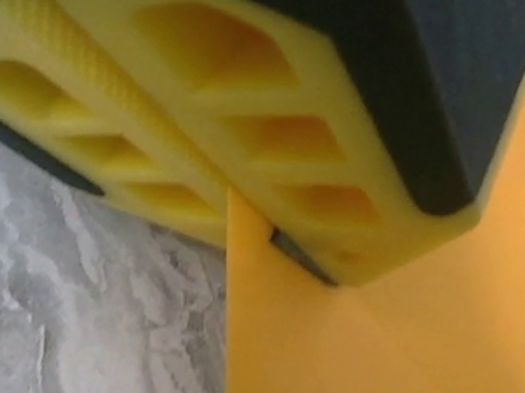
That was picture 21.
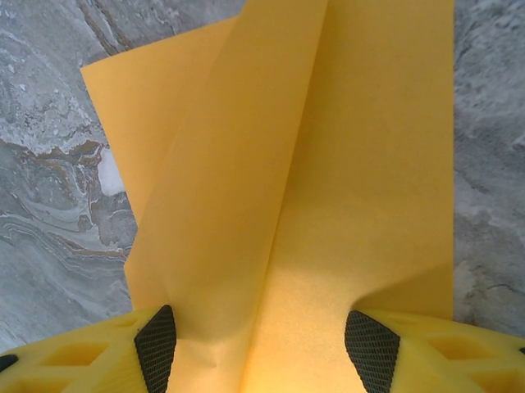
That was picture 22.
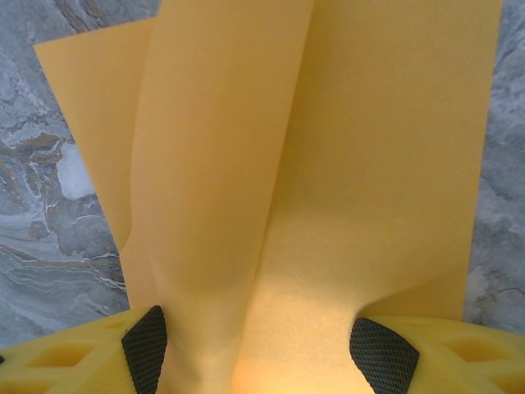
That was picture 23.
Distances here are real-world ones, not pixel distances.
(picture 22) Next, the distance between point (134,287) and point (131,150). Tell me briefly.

approx 4.7 centimeters

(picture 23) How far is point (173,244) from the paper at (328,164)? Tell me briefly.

I'd say 4.5 centimeters.

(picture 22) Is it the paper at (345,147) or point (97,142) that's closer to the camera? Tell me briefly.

I'd say the paper at (345,147).

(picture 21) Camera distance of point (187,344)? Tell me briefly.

The camera is 10.9 centimeters from point (187,344).

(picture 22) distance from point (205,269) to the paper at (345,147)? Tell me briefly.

approx 5.5 centimeters

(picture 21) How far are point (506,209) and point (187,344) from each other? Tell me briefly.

approx 6.9 centimeters

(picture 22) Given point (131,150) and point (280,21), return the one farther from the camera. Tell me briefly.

It's point (131,150).

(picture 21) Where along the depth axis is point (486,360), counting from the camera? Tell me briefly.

It's 11.5 centimeters away.

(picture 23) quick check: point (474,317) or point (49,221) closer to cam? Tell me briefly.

Going with point (474,317).

